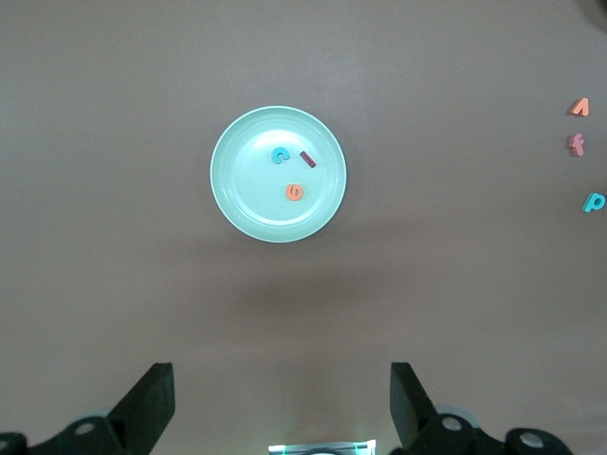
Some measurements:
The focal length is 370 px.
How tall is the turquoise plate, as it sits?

The turquoise plate stands 0.020 meters high.

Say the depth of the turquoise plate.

Looking through the camera, the turquoise plate is about 0.549 meters away.

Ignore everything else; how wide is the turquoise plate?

To fit around the turquoise plate, the fingers should spread 0.196 meters.

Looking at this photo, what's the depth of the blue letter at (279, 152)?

The range from the camera to the blue letter at (279, 152) is 0.539 meters.

